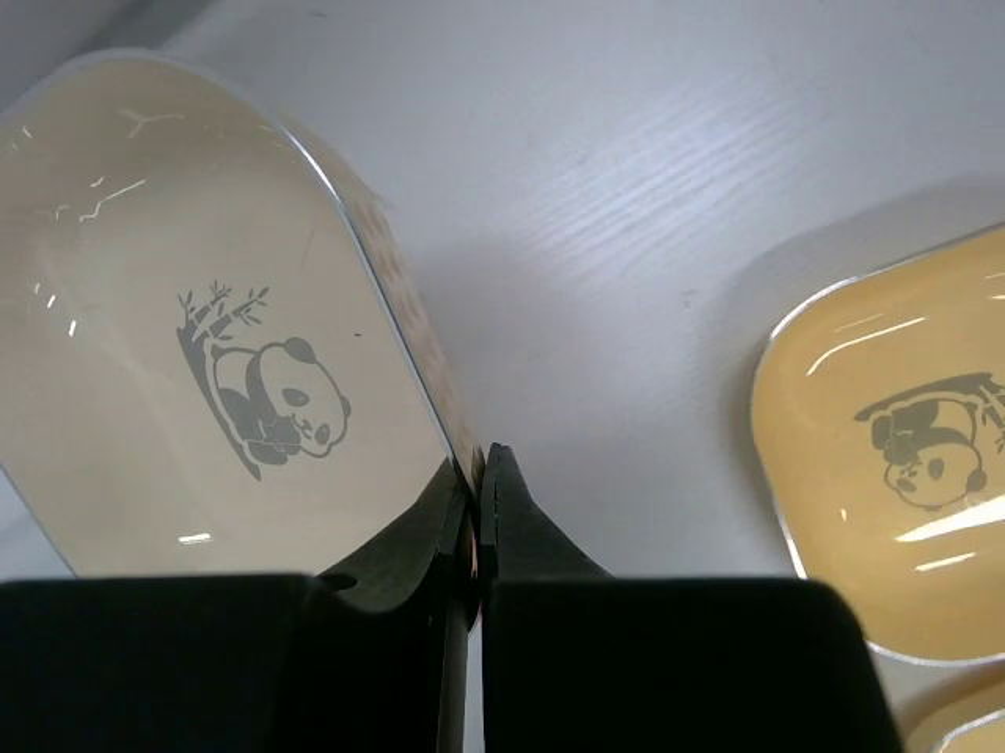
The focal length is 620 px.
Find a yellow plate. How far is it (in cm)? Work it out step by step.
Position in the image: (877, 408)
Edges: (878, 273), (878, 648)
Span in the image = 648 - 273 = 375 px
Real span ≈ 14.0 cm
Depth = focal length × real span / span in the image = 620 × 14.0 / 375 = 23.1 cm
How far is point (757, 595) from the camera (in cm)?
3.2
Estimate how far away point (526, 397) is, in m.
0.276
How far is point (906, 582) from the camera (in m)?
0.246
